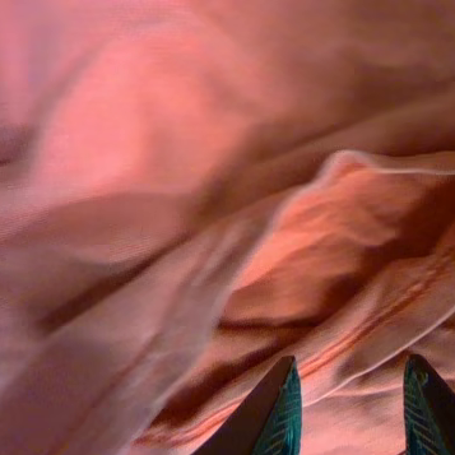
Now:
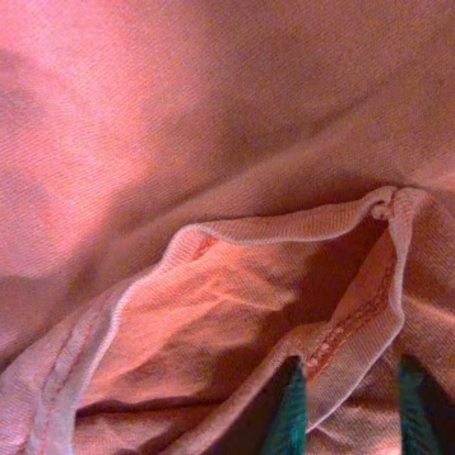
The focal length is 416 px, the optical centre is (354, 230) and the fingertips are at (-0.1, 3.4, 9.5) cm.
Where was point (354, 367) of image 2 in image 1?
out of view
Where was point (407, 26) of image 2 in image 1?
out of view
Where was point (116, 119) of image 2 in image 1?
[268, 62]
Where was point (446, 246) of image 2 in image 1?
out of view
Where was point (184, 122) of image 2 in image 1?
[326, 71]
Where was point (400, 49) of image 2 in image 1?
out of view
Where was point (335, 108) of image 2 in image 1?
out of view
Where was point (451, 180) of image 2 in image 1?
out of view
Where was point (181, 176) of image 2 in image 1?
[317, 117]
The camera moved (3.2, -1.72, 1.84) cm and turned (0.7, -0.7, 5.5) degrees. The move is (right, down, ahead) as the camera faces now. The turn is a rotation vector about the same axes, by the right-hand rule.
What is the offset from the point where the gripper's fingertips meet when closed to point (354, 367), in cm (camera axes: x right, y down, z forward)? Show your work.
Match in image 1: out of view, so can't triangulate
Estimated depth ~ 9.7 cm
Right of the camera = (x - centre x) * depth / focal length = (354 - 354) * 9.7 / 416 = 0.0 cm
Down from the camera = (y - centre y) * depth / focal length = (367 - 230) * 9.7 / 416 = 3.2 cm
Offset = (right, down, depth) - fingertips = (0.0, 3.2, 9.7) - (-0.1, 3.4, 9.5) = (0.1, -0.2, 0.2) cm
Would the fingertips close on that exact spot? yes
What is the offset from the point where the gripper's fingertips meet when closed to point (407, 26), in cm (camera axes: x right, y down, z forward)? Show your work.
Match in image 1: out of view, so can't triangulate
Estimated depth ~ 9.9 cm
Right of the camera = (x - centre x) * depth / focal length = (407 - 354) * 9.9 / 416 = 1.3 cm
Down from the camera = (y - centre y) * depth / focal length = (26 - 230) * 9.9 / 416 = -4.9 cm
Offset = (right, down, depth) - fingertips = (1.3, -4.9, 9.9) - (-0.1, 3.4, 9.5) = (1.4, -8.3, 0.4) cm
Would the fingertips close on that exact spot? no
